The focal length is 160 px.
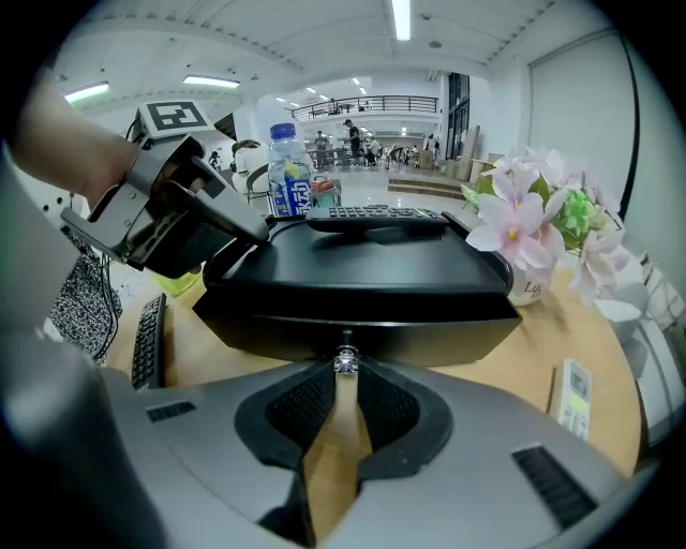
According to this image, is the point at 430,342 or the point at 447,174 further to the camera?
the point at 447,174

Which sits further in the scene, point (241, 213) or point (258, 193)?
point (258, 193)

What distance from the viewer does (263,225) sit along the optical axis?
140 millimetres

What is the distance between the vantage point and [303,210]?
265 mm

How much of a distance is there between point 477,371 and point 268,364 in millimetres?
190

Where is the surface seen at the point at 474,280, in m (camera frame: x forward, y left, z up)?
(0.094, -0.089, -0.003)

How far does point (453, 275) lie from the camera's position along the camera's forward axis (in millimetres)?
100

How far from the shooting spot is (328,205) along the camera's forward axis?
55.12 inches

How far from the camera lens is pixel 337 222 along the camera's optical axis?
14.1 centimetres

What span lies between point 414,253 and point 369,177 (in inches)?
151.75

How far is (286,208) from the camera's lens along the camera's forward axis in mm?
254

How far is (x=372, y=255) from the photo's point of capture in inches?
4.94

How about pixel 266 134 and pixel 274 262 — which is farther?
pixel 266 134

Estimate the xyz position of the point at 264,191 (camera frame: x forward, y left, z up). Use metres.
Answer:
(1.586, 0.907, 0.944)

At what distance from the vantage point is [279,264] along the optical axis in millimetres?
122

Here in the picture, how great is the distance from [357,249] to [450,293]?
0.253ft

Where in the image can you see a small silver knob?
[345,362]

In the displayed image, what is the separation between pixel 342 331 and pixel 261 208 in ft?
7.779
